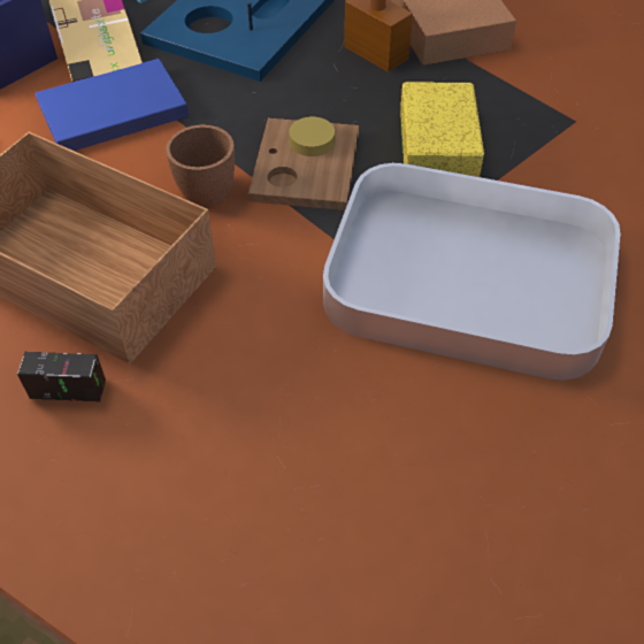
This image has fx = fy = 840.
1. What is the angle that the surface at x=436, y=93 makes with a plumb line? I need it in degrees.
90
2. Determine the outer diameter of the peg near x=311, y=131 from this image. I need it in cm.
4.4
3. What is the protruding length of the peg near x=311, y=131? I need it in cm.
1.2
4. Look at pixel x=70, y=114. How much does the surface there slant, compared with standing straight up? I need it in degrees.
90
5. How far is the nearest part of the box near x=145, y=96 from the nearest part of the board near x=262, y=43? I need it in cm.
3.2
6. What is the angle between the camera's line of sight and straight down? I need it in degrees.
38
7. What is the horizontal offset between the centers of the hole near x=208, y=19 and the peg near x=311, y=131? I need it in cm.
23.3
